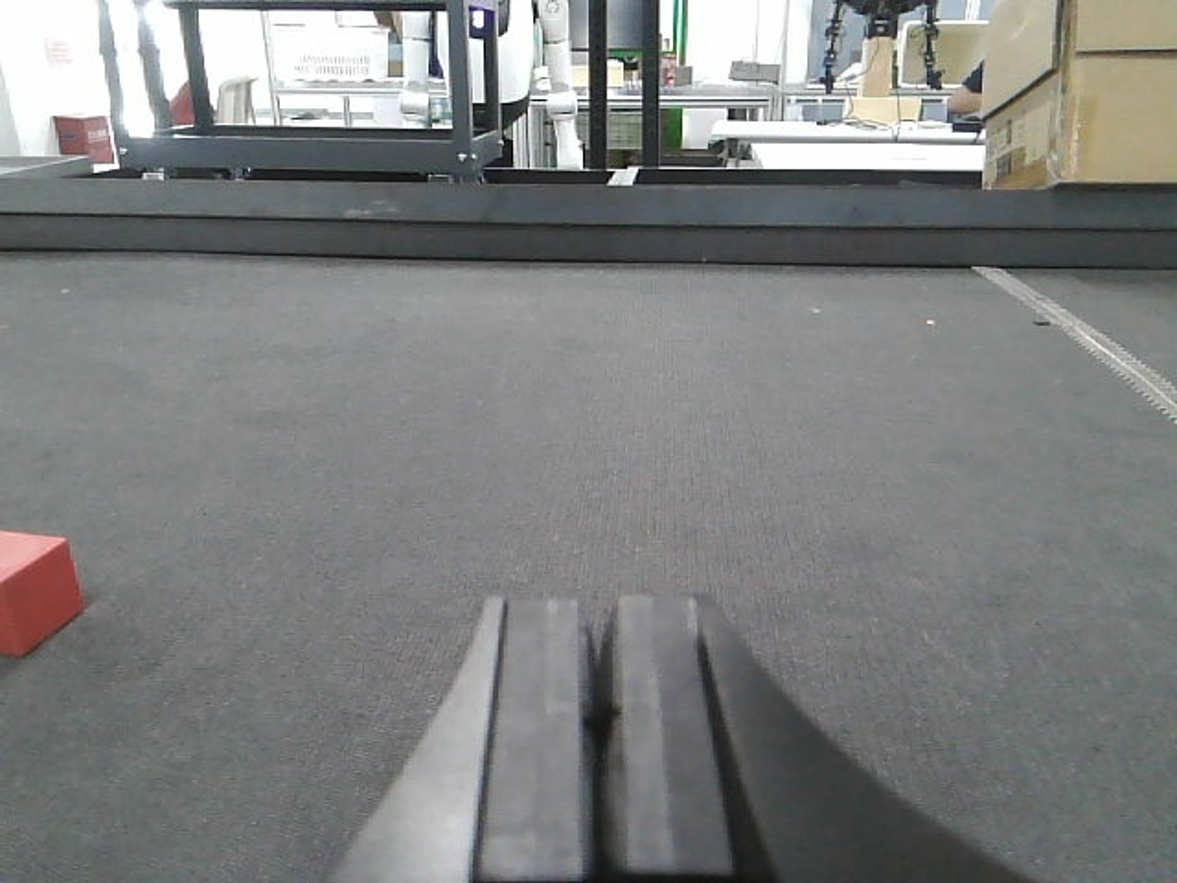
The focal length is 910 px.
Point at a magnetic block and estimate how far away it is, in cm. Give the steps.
Position in the image: (32, 589)
Edge pixels: (42, 536), (42, 642)
Size in the image = 642 − 536 = 106 px
Real size ≈ 4.3 cm
Distance from the camera = focal length × real size ÷ size in the image = 910 × 4.3 ÷ 106 = 36.9 cm
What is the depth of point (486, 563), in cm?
41.9
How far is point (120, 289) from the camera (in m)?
0.888
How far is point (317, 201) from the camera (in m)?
0.992
